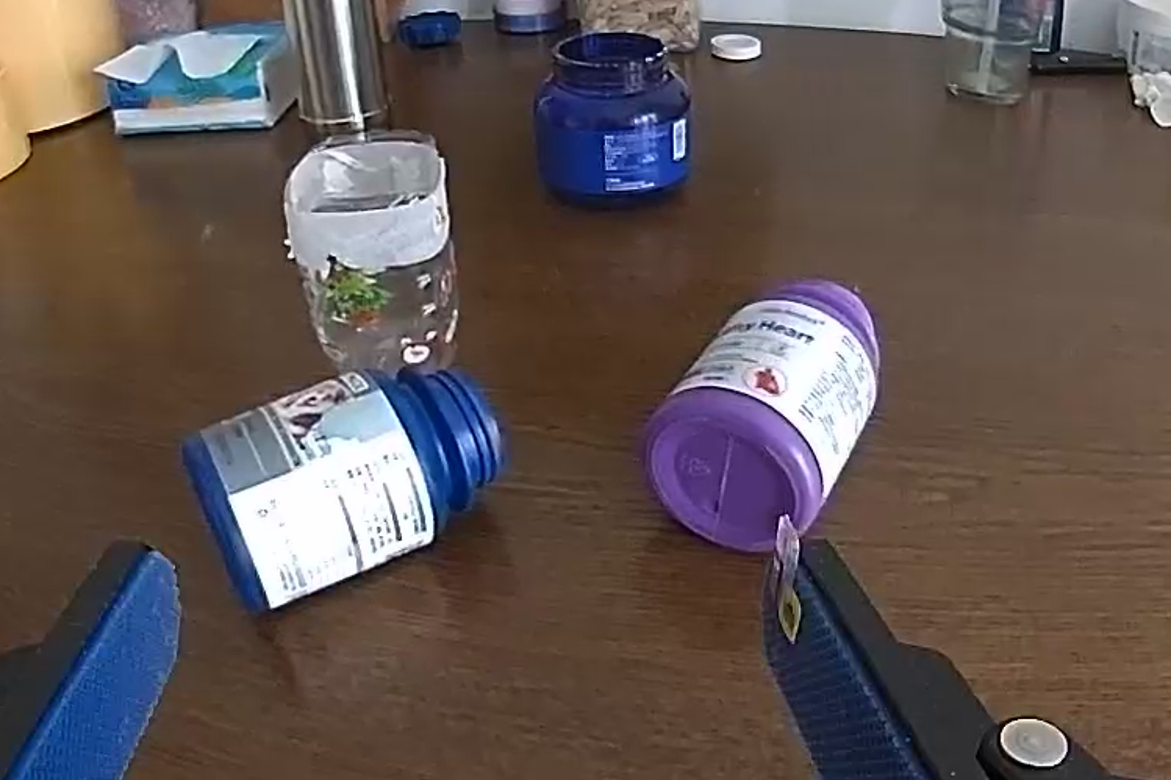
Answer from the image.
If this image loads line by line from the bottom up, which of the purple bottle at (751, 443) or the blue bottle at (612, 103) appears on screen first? the purple bottle
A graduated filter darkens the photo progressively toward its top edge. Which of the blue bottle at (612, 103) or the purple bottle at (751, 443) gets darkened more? the blue bottle
